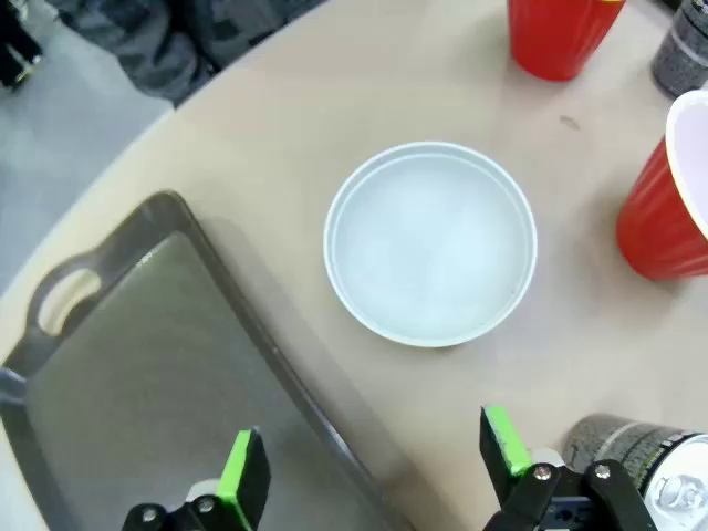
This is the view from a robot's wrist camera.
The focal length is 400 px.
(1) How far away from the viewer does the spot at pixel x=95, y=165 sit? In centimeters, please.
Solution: 126 cm
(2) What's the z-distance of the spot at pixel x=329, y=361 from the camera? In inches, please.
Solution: 9 in
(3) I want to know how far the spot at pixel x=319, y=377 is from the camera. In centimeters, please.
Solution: 24 cm
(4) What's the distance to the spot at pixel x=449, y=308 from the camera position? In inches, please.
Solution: 9 in
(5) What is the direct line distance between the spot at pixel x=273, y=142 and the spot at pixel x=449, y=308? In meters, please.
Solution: 0.17 m
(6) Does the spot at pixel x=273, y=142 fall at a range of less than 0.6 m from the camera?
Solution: Yes
